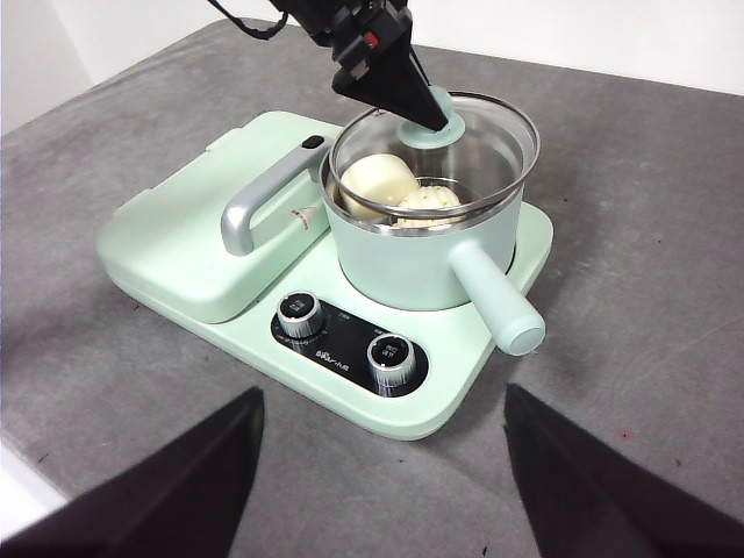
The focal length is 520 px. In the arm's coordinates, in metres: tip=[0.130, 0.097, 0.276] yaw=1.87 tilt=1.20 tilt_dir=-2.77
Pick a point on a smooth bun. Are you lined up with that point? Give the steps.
Smooth bun: pixel (378, 181)
Where the gripper would land if lowered straight down: below the picture
Offset right in the picture ≈ -0.024 m
Offset up in the picture ≈ 0.286 m
Picture right, in the arm's axes = (cos(yaw), sin(yaw)) = (cos(1.87), sin(1.87)) = (-0.295, 0.956)
Picture up, in the arm's axes = (-sin(yaw), cos(yaw)) = (-0.956, -0.295)
Move = offset right × picture right + offset up × picture up = -0.024 × (-0.295, 0.956) + 0.286 × (-0.956, -0.295) = (-0.266, -0.107) m
New position = tip + move = (0.130, 0.097) + (-0.266, -0.107) = (-0.136, -0.010) m
Length of the move = √((-0.266)² + (-0.107)²) = 0.287 m
Lined up (within 0.02 m)? 0.287 ≥ 0.02, so no
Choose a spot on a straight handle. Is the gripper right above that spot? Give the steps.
Straight handle: pixel (499, 298)
Where the gripper would land if lowered straight down: below the picture
Offset right in the picture ≈ 0.051 m
Offset up in the picture ≈ 0.160 m
Picture right, in the arm's axes = (cos(yaw), sin(yaw)) = (cos(1.87), sin(1.87)) = (-0.295, 0.956)
Picture up, in the arm's axes = (-sin(yaw), cos(yaw)) = (-0.956, -0.295)
Move = offset right × picture right + offset up × picture up = 0.051 × (-0.295, 0.956) + 0.160 × (-0.956, -0.295) = (-0.168, 0.002) m
New position = tip + move = (0.130, 0.097) + (-0.168, 0.002) = (-0.038, 0.099) m
Length of the move = √((-0.168)² + 0.002²) = 0.168 m
Lined up (within 0.02 m)? 0.168 ≥ 0.02, so no
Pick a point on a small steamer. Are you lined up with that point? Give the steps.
Small steamer: pixel (424, 262)
Where the gripper would land if lowered straight down: below the picture
Offset right in the picture ≈ 0.008 m
Offset up in the picture ≈ 0.208 m
Picture right, in the arm's axes = (cos(yaw), sin(yaw)) = (cos(1.87), sin(1.87)) = (-0.295, 0.956)
Picture up, in the arm's axes = (-sin(yaw), cos(yaw)) = (-0.956, -0.295)
Move = offset right × picture right + offset up × picture up = 0.008 × (-0.295, 0.956) + 0.208 × (-0.956, -0.295) = (-0.201, -0.054) m
New position = tip + move = (0.130, 0.097) + (-0.201, -0.054) = (-0.071, 0.043) m
Length of the move = √((-0.201)² + (-0.054)²) = 0.208 m
Lined up (within 0.02 m)? 0.208 ≥ 0.02, so no
